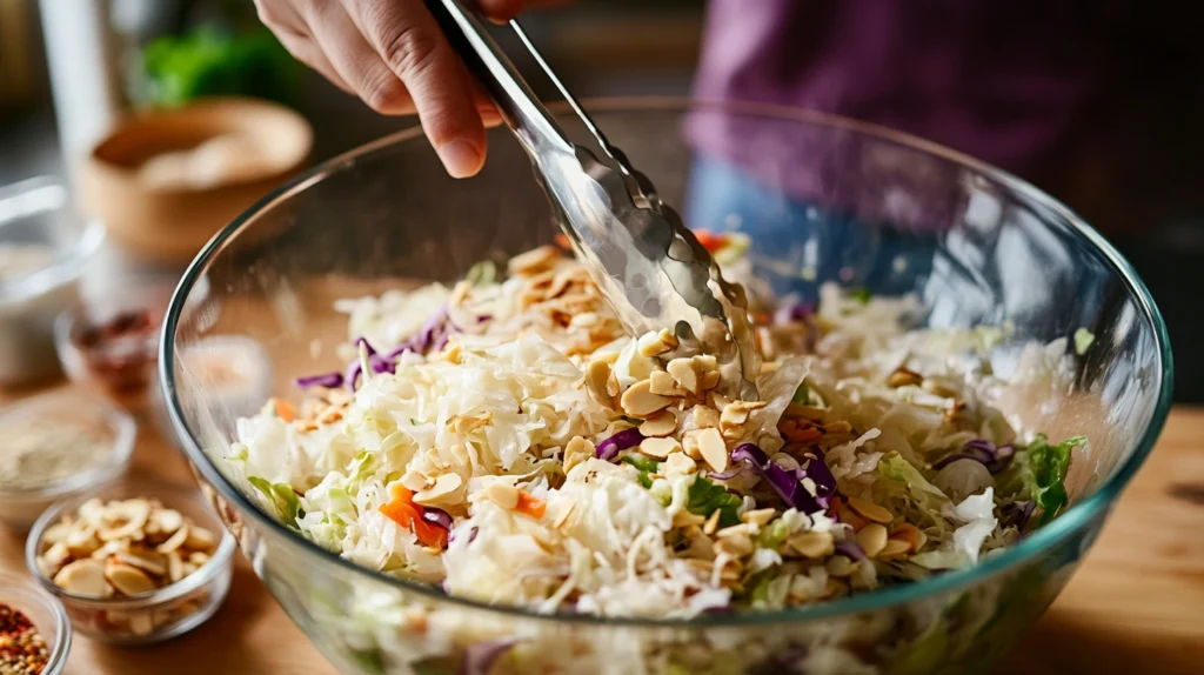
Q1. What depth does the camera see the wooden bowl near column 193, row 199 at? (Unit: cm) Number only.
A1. 75.7

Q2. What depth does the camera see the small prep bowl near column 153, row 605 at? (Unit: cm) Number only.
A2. 50.6

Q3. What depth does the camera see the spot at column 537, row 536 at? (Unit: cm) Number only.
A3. 43.9

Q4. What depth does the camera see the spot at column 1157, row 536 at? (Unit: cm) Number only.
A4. 55.4

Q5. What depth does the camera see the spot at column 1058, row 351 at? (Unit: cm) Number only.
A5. 52.8

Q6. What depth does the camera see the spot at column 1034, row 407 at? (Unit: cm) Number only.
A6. 53.1

